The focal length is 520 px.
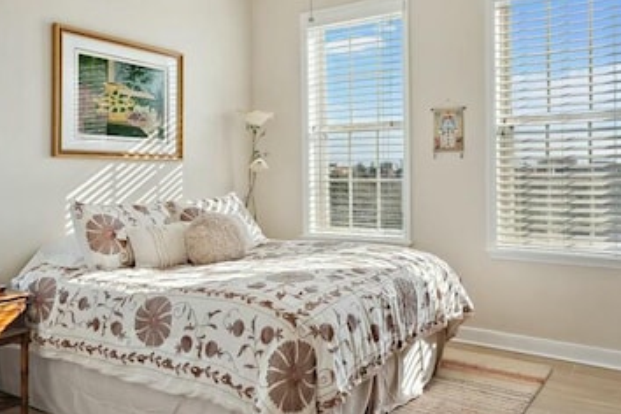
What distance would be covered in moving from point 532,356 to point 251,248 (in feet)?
6.46

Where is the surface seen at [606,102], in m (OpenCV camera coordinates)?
(1.83, -0.64, 2.97)

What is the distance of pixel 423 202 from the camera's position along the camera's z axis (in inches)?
150

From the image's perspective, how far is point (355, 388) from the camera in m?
2.26

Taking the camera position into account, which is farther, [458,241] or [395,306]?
[458,241]

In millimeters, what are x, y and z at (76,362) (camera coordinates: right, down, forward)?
(-1083, 721, 2717)

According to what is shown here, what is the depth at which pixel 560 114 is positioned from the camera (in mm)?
3153

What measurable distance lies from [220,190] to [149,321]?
2210 mm

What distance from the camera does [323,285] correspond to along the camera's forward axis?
241 cm

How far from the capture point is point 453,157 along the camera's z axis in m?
3.62

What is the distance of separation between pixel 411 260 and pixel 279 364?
1.24 metres

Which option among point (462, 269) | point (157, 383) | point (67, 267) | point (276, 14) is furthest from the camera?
point (276, 14)

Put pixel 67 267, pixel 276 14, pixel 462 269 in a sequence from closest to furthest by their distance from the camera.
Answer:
pixel 67 267 → pixel 462 269 → pixel 276 14

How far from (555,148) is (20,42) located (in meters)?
3.32

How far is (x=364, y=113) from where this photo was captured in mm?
4086

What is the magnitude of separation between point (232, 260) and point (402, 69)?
73.4 inches

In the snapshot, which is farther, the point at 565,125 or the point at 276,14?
the point at 276,14

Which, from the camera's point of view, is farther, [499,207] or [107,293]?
[499,207]

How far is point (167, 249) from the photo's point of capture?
10.5 feet

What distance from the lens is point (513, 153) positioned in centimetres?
337

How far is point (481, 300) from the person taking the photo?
141 inches

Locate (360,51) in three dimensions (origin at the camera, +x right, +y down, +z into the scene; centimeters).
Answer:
(41, -124, 406)

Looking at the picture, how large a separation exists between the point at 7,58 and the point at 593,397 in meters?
3.76
